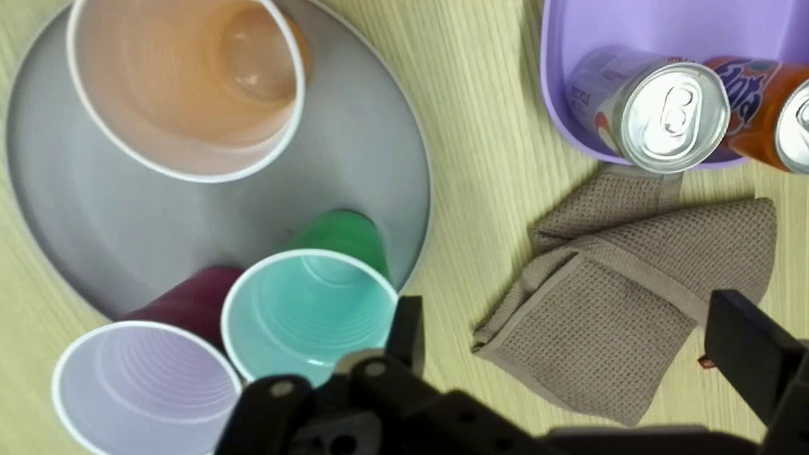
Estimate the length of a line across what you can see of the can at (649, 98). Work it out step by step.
True span ≈ 5.4 cm
Edges: (629, 161), (664, 56)
Apparent span = √((664 − 629)² + (161 − 56)²) = 111 px
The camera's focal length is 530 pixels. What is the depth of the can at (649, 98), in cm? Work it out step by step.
Depth = focal length × true span ÷ apparent span = 530 × 5.4 ÷ 111 = 25.8 cm
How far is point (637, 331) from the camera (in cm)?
40.5
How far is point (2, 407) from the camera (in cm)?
41.1
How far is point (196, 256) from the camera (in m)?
0.376
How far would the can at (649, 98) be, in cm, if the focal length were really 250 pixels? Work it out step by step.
Depth = focal length × true span ÷ apparent span = 250 × 5.4 ÷ 111 = 12.2 cm
